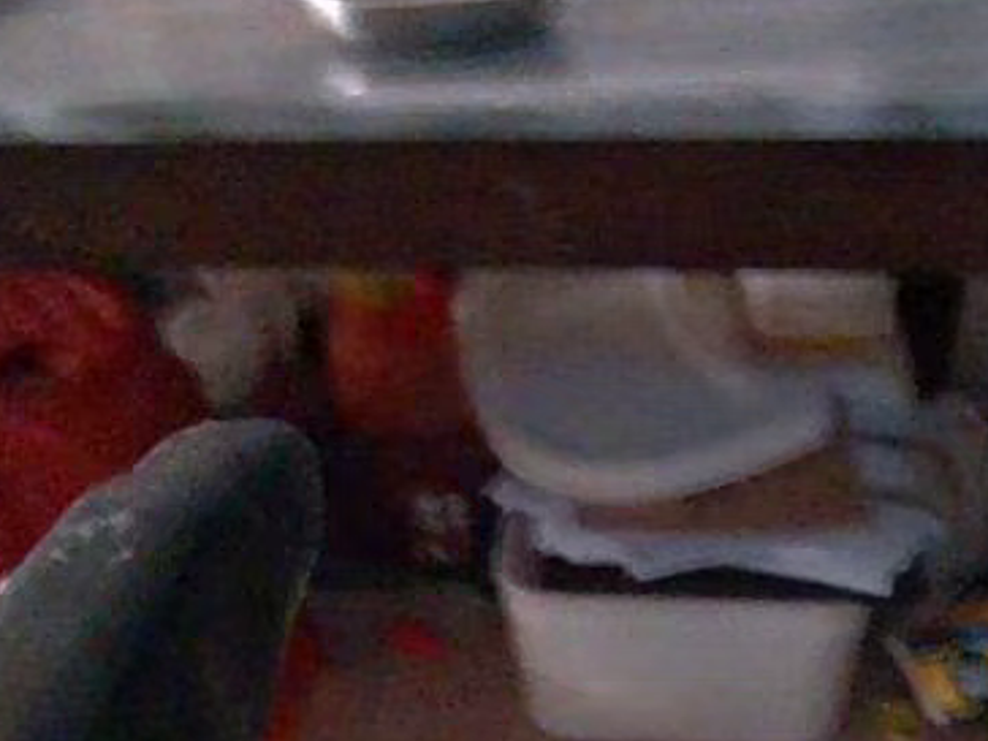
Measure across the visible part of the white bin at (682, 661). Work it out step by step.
Real size ~ 30.8 cm
Edges: (505, 617), (844, 703)
Apparent size = sqrt((844 - 505)**2 + (703 - 617)**2) = 350 px
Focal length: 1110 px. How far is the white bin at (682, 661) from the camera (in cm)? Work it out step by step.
Distance from the camera = focal length * real size / apparent size = 1110 * 30.8 / 350 = 97.7 cm
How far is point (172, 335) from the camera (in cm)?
99.8
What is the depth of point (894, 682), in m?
1.049
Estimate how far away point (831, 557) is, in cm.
87.4
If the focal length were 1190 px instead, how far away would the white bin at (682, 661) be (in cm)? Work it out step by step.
Distance from the camera = focal length * real size / apparent size = 1190 * 30.8 / 350 = 104.7 cm
